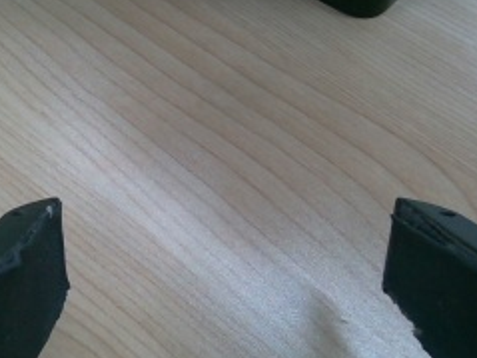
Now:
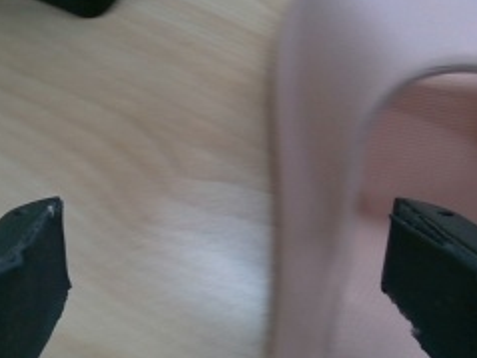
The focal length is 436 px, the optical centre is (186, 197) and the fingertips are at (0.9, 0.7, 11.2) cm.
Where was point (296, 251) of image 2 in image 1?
out of view
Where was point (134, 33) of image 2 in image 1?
[415, 43]
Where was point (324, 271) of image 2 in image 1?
out of view
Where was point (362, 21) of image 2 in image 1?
out of view
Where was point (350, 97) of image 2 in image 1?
out of view
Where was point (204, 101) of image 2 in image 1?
out of view
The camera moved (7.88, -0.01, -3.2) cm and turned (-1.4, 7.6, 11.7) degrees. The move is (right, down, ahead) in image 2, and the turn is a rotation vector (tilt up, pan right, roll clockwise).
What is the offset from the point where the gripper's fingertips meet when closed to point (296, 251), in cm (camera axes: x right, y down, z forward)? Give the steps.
Same point in image 1: out of view, so can't triangulate
Depth ≈ 15.0 cm
Right of the camera = (x - centre x) * depth / focal length = (296 - 186) * 15.0 / 436 = 3.8 cm
Down from the camera = (y - centre y) * depth / focal length = (251 - 197) * 15.0 / 436 = 1.9 cm
From the fingertips = (right, down, depth) - fingertips = (3.8, 1.9, 15.0) - (0.9, 0.7, 11.2) = (2.9, 1.2, 3.8) cm
Between the fingers? no
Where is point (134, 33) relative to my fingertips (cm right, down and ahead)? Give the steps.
Same point in image 1: (415, 43)
Lens distortion: small
Corrected for the turn = (415, 43) rotated by (1.4, -7.6, -11.7) degrees = (313, 4)
Disparity in x = 313 - 134 = 179 px
Pixels from centre = 313 - 186 = 127 px
Depth = (focal length * move right - pixels from centre * move ahead) / disparity = (436 * 7.88 - 127 * (-3.2)) / 179 = (3435.68 - (-406.4)) / 179 = 3842.08 / 179 = 21.5 cm
Right of the camera = (x - centre x) * depth / focal length = (134 - 186) * 21.5 / 436 = -2.6 cm
Down from the camera = (y - centre y) * depth / focal length = (33 - 197) * 21.5 / 436 = -8.1 cm
From the fingertips = (right, down, depth) - fingertips = (-2.6, -8.1, 21.5) - (0.9, 0.7, 11.2) = (-3.5, -8.8, 10.3) cm
Between the fingers? no
